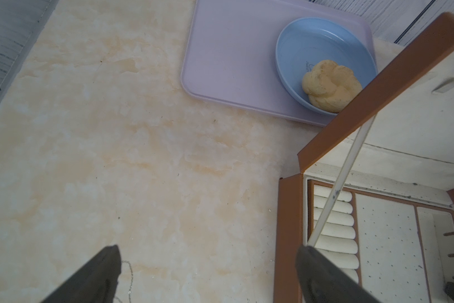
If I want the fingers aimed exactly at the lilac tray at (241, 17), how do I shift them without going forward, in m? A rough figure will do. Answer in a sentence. Jog 0.08 m to the right and 0.13 m up.
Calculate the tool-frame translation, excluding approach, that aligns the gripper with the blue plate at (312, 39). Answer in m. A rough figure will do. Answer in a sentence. The in-plane displacement from the gripper axis to the blue plate at (312, 39) amounts to 0.22 m to the right and 0.09 m up.
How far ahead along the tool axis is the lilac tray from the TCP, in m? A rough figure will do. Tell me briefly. Roughly 0.38 m ahead of the tips.
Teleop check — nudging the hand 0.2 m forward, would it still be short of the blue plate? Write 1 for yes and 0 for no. 1
